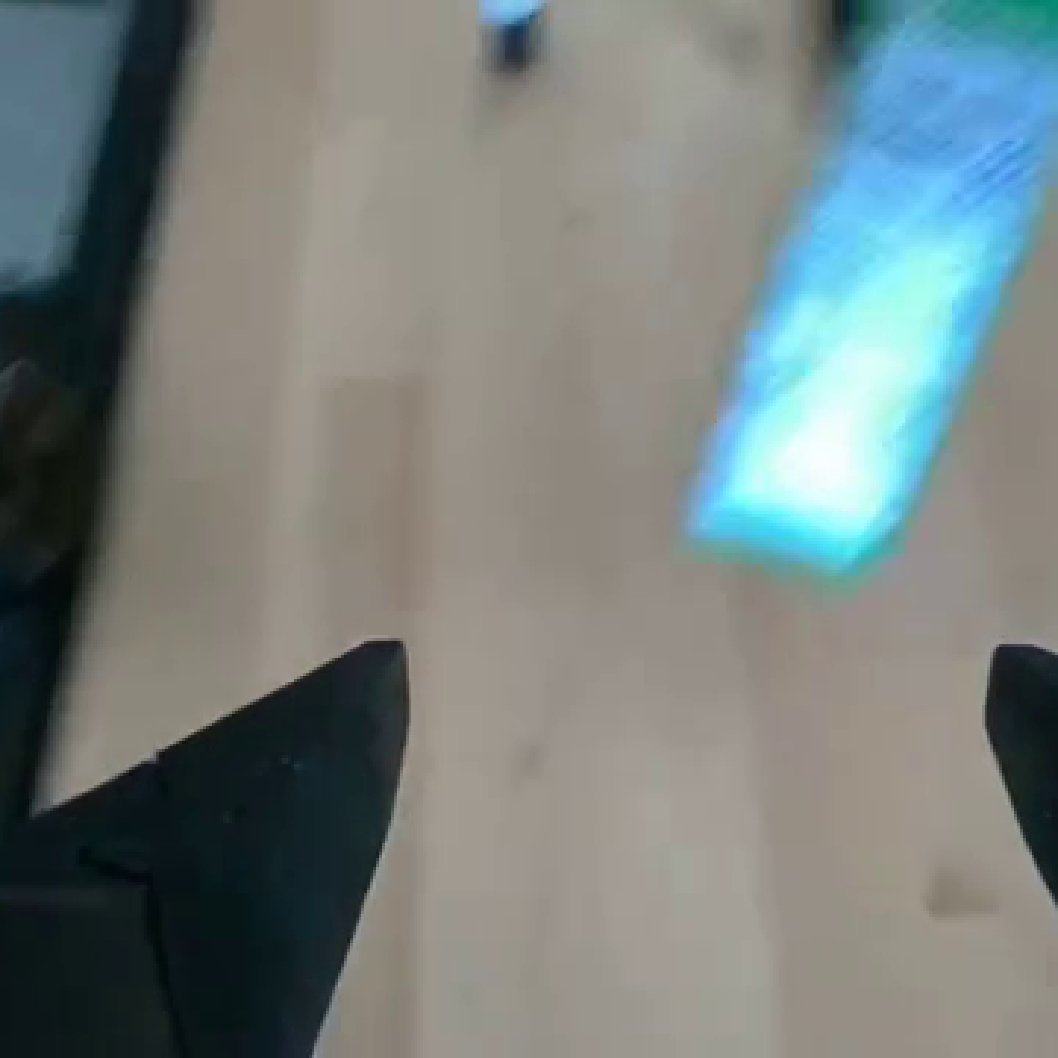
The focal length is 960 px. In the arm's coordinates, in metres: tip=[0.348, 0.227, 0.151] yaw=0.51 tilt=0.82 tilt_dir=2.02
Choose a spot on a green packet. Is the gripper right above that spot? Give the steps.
Green packet: at (971, 72)
Going straight down, the gripper lands at: (614, 859)
Error right in the picture ~ 0.048 m
Error up in the picture ~ 0.106 m
Picture right, in the arm's axes = (cos(yaw), sin(yaw)) = (cos(0.51), sin(0.51)) = (0.873, 0.488)
Picture up, in the arm's axes = (-sin(yaw), cos(yaw)) = (-0.488, 0.873)
Move = error right * picture right + error up * picture up = 0.048 * (0.873, 0.488) + 0.106 * (-0.488, 0.873) = (-0.010, 0.116) m
Target = tip + move = (0.348, 0.227) + (-0.010, 0.116) = (0.338, 0.343) m
Length of the move = sqrt((-0.010)**2 + 0.116**2) = 0.116 m
Lined up (within 0.02 m)? 0.116 >= 0.02, so no
